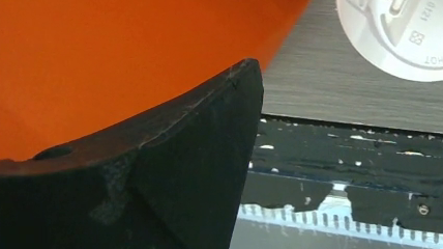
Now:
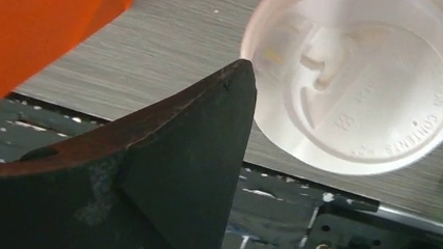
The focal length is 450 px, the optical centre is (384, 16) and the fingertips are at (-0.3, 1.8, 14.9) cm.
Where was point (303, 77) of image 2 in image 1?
[381, 6]
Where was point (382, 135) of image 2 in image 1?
out of view
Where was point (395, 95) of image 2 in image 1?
out of view
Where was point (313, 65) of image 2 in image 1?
out of view
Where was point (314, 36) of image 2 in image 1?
out of view
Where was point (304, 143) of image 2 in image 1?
[390, 58]
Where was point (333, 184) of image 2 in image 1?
out of view
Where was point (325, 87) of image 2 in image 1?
[398, 12]
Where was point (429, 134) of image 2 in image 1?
out of view
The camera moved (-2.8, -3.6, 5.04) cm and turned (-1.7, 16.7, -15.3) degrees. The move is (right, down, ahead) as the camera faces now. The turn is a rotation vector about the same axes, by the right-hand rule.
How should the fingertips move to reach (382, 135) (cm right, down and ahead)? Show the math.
Same point in image 1: out of view, so can't triangulate
Estimated depth ≈ 15.6 cm
Right of the camera = (x - centre x) × depth / focal length = (382 - 384) × 15.6 / 450 = -0.1 cm
Down from the camera = (y - centre y) × depth / focal length = (135 - 16) × 15.6 / 450 = 4.1 cm
Offset = (right, down, depth) - fingertips = (-0.1, 4.1, 15.6) - (-0.3, 1.8, 14.9) = (0.2, 2.3, 0.7) cm
Between the fingers? no
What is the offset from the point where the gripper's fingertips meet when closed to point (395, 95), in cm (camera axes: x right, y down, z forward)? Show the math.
Same point in image 1: out of view, so can't triangulate
Estimated depth ≈ 15.0 cm
Right of the camera = (x - centre x) × depth / focal length = (395 - 384) × 15.0 / 450 = 0.4 cm
Down from the camera = (y - centre y) × depth / focal length = (95 - 16) × 15.0 / 450 = 2.6 cm
Offset = (right, down, depth) - fingertips = (0.4, 2.6, 15.0) - (-0.3, 1.8, 14.9) = (0.7, 0.8, 0.1) cm
Between the fingers? yes
